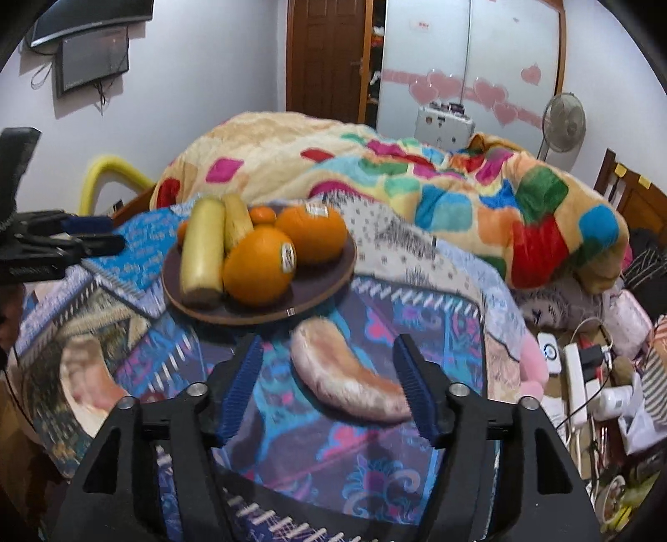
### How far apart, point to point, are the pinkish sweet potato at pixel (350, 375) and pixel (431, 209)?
16.3 inches

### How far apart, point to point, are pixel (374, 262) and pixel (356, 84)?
97.1 inches

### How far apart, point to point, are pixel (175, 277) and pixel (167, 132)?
58.9 inches

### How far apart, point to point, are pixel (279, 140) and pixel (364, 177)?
12.7 inches

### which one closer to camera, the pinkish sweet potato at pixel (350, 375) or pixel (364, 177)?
The pinkish sweet potato at pixel (350, 375)

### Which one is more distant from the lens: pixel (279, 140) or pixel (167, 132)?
Pixel (167, 132)

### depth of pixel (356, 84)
76.0 inches

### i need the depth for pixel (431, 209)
18.1 inches

